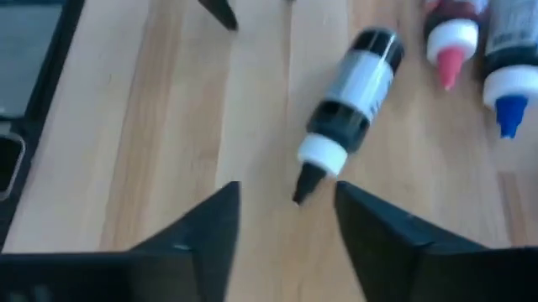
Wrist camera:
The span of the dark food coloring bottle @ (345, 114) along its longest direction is 12 cm.
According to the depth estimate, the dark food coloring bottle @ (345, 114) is 15 cm from the camera.
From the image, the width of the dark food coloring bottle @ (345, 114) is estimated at 3 cm.
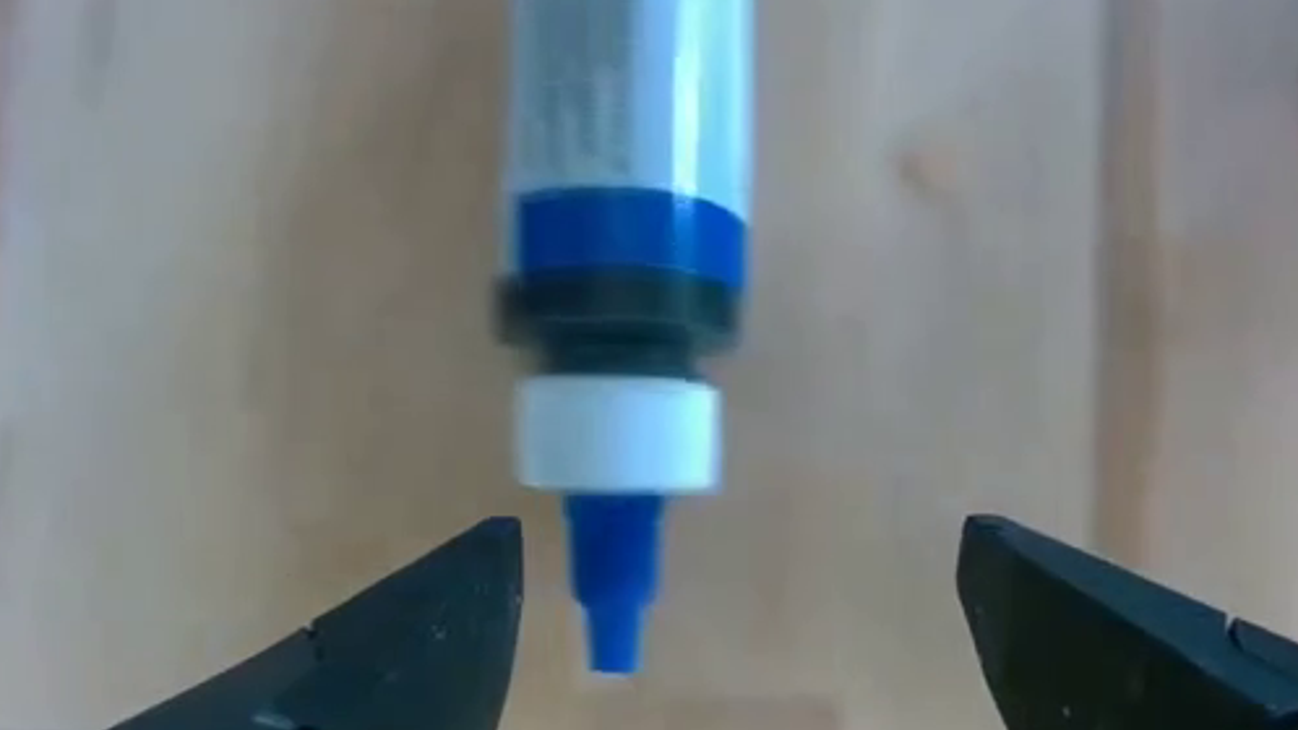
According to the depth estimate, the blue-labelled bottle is 11 cm from the camera.
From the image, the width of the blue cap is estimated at 1 cm.
